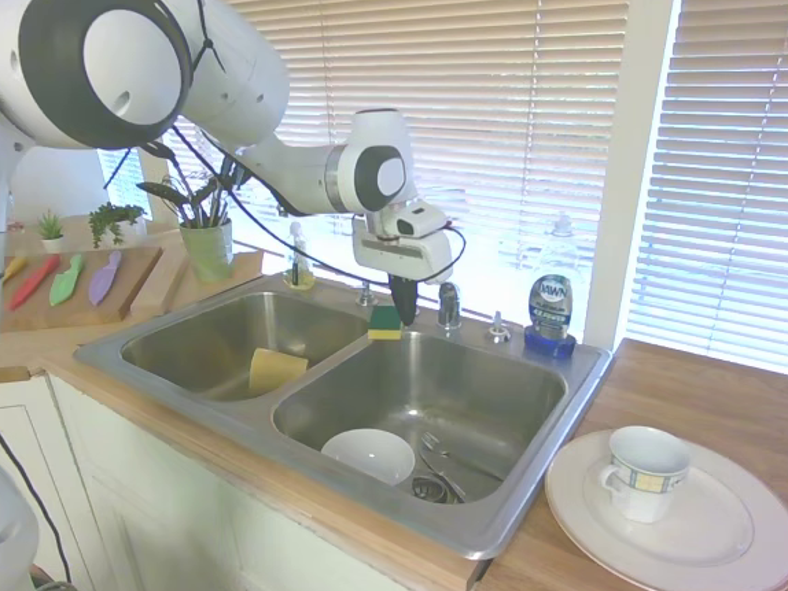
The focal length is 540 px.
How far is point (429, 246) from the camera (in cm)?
77.5
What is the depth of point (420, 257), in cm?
80.5
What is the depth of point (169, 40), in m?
0.371
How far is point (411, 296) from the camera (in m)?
0.885
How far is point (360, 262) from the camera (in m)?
0.923
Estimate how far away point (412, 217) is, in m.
0.781
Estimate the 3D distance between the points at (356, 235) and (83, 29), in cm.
58.9
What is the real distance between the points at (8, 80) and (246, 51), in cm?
19.8
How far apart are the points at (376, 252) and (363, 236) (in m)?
0.038
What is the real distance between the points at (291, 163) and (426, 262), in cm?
23.5
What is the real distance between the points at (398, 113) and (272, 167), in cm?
19.6
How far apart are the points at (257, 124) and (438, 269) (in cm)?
35.3
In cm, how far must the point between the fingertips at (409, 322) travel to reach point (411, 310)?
3.1
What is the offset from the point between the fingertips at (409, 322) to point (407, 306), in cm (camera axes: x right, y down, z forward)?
-0.6, -2.7, -3.4
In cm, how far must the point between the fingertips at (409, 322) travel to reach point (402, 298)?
5.5
